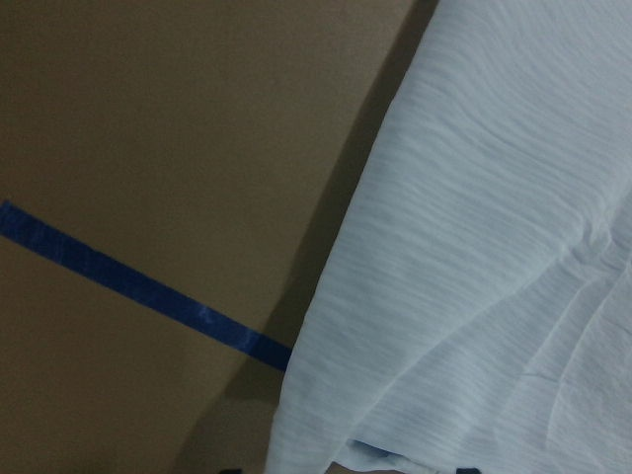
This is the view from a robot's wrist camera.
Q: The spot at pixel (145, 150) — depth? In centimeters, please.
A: 15.7 cm.
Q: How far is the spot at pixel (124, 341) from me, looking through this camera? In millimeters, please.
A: 166 mm.
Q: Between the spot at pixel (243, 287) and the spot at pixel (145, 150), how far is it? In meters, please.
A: 0.062 m.
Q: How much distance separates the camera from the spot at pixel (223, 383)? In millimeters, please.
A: 183 mm.
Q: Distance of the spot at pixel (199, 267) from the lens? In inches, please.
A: 6.8 in.
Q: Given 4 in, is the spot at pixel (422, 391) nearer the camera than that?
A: No.
